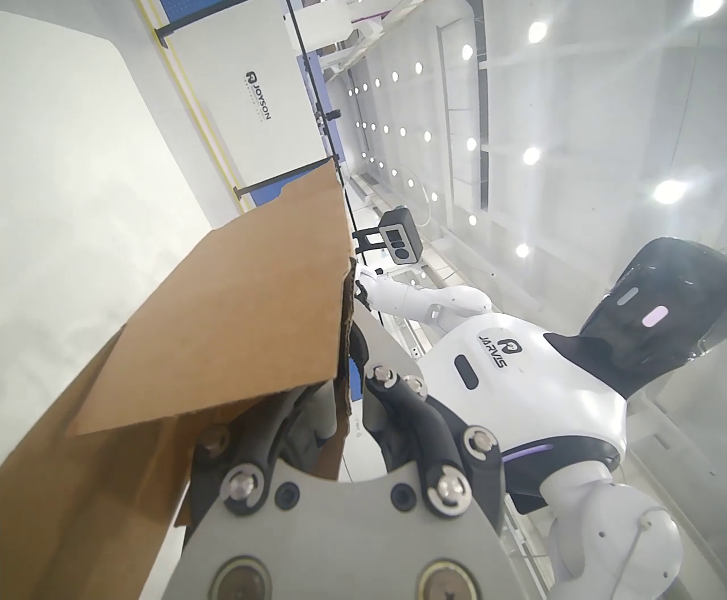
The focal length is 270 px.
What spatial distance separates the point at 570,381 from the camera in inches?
15.22

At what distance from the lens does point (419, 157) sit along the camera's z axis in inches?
261.05

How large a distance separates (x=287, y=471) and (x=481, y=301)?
0.667m

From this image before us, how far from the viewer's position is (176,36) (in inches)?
84.68

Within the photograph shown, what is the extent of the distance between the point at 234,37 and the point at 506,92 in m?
4.222

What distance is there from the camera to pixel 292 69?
2395mm

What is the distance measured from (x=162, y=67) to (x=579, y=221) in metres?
5.550

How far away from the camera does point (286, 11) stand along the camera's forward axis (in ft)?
7.604

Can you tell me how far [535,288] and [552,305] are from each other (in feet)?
1.371

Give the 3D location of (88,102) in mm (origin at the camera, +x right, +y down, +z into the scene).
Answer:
(-398, -312, 375)

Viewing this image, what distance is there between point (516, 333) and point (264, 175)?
10.233 ft

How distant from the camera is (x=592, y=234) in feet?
12.915

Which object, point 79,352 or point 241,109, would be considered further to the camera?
point 241,109

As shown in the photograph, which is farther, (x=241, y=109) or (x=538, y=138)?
(x=538, y=138)

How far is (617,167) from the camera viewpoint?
10.911 ft

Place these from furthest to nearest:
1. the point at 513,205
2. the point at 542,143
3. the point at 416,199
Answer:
the point at 416,199
the point at 513,205
the point at 542,143

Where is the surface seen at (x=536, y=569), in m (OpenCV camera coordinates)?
(3.235, 4.505, 4.189)

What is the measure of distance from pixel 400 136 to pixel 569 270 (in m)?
5.108

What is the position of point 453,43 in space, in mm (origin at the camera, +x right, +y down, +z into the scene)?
(1871, -4620, 4489)

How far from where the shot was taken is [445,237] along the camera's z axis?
6.903m

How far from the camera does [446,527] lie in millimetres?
50

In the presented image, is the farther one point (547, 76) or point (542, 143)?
point (542, 143)

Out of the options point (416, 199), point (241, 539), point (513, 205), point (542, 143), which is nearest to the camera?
point (241, 539)
